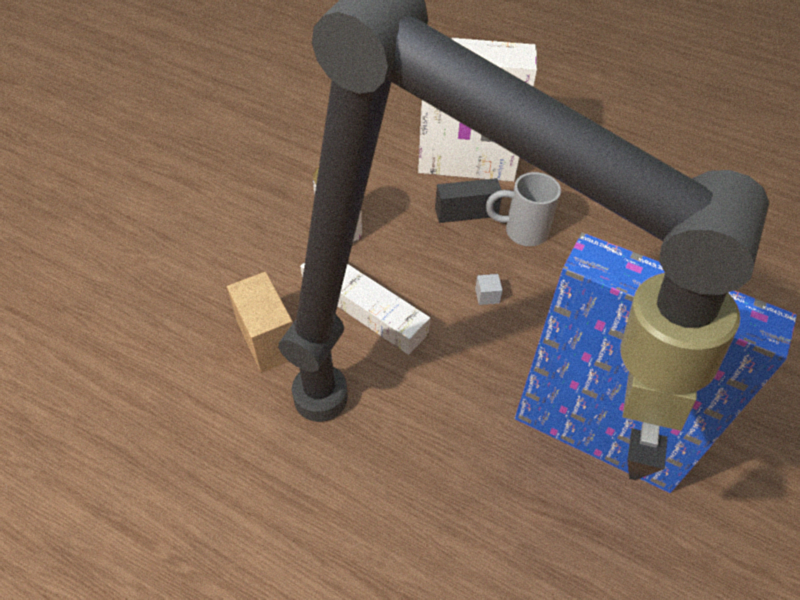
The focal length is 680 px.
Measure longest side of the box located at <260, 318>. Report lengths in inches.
4.7 inches
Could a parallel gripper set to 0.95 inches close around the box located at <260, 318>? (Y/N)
N
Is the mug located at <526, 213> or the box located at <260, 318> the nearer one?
the box
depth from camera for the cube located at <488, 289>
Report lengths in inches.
37.3 inches
